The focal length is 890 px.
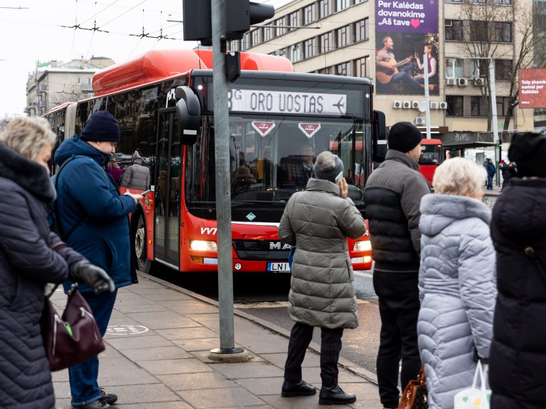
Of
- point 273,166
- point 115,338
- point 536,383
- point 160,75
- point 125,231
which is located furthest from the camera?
point 160,75

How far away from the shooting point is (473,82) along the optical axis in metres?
70.1

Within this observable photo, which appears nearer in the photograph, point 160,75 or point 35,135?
point 35,135

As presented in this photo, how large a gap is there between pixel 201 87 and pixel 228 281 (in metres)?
4.45

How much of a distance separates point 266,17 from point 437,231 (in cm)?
363

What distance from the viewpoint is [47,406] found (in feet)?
12.6

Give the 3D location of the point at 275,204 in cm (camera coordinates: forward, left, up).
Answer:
(1120, -3, 0)

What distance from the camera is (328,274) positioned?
5942mm

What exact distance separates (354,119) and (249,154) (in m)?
1.52

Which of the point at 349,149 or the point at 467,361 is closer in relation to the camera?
the point at 467,361

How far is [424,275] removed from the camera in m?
4.63

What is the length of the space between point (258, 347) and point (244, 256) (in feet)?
11.2

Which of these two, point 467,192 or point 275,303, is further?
point 275,303

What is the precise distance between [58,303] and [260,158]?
3.02 metres

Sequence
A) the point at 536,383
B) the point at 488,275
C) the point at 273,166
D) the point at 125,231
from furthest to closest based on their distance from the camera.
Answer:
the point at 273,166 → the point at 125,231 → the point at 488,275 → the point at 536,383

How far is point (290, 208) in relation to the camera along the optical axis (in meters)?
6.14

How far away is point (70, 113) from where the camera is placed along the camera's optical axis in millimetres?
18374

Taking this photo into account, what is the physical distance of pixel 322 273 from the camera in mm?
5942

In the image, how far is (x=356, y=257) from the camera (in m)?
11.6

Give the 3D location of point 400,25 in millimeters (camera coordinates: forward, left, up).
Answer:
(67368, -9654, 13582)

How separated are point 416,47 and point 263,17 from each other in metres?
62.6

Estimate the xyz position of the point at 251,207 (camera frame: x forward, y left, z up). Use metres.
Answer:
(11.15, 0.27, -0.03)

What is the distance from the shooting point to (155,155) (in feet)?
41.9
